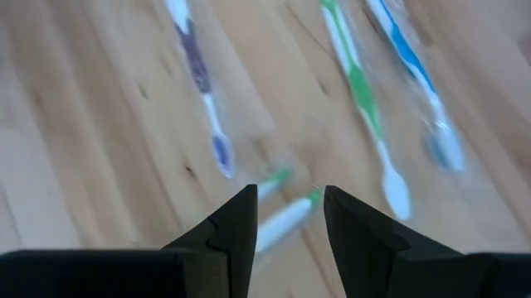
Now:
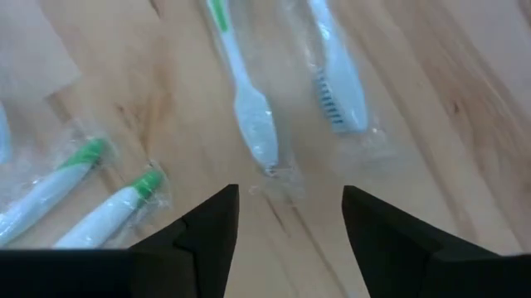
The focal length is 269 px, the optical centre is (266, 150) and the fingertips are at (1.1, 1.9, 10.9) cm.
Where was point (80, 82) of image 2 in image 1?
[275, 132]
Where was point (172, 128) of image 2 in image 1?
[330, 164]
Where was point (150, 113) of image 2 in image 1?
[316, 153]
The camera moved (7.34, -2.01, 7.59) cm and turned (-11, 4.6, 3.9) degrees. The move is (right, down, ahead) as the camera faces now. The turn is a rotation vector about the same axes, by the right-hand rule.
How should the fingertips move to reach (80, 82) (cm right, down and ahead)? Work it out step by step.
Same point in image 1: (275, 132)
Lens distortion: small
Corrected for the turn = (275, 132) rotated by (11, -4.6, -3.9) degrees = (250, 79)
Shift in x = 250 - 80 = 170 px
Pixels from centre = 250 - 266 = -16 px
Depth = (focal length * move right - pixels from centre * move ahead) / shift = (269 * 7.34 - (-16) * 7.59) / 170 = (1974.46 - (-121.44)) / 170 = 2095.9 / 170 = 12.3 cm
Right of the camera = (x - centre x) * depth / focal length = (80 - 266) * 12.3 / 269 = -8.5 cm
Down from the camera = (y - centre y) * depth / focal length = (82 - 150) * 12.3 / 269 = -3.1 cm
Offset = (right, down, depth) - fingertips = (-8.5, -3.1, 12.3) - (1.1, 1.9, 10.9) = (-9.6, -5.0, 1.4) cm
Between the fingers? no
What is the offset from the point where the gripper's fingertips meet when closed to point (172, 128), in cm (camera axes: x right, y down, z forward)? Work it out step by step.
Same point in image 1: (330, 164)
Lens distortion: small
Corrected for the turn = (330, 164) rotated by (11, -4.6, -3.9) degrees = (307, 109)
Shift in x = 307 - 172 = 135 px
Pixels from centre = 307 - 266 = 41 px
Depth = (focal length * move right - pixels from centre * move ahead) / shift = (269 * 7.34 - 41 * 7.59) / 135 = (1974.46 - 311.19) / 135 = 1663.27 / 135 = 12.3 cm
Right of the camera = (x - centre x) * depth / focal length = (172 - 266) * 12.3 / 269 = -4.3 cm
Down from the camera = (y - centre y) * depth / focal length = (128 - 150) * 12.3 / 269 = -1.0 cm
Offset = (right, down, depth) - fingertips = (-4.3, -1.0, 12.3) - (1.1, 1.9, 10.9) = (-5.4, -2.9, 1.4) cm
Between the fingers? no
